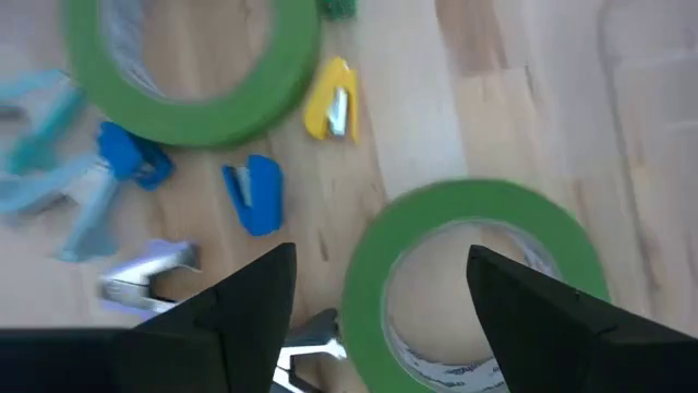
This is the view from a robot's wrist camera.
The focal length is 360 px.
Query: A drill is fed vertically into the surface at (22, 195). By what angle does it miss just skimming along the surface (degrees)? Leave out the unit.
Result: 63
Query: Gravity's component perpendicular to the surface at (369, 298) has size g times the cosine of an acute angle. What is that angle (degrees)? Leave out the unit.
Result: 3
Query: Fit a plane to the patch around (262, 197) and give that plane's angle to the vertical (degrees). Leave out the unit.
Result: 88
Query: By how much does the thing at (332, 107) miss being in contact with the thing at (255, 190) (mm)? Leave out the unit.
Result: 21
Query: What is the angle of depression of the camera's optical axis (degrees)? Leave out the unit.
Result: 86
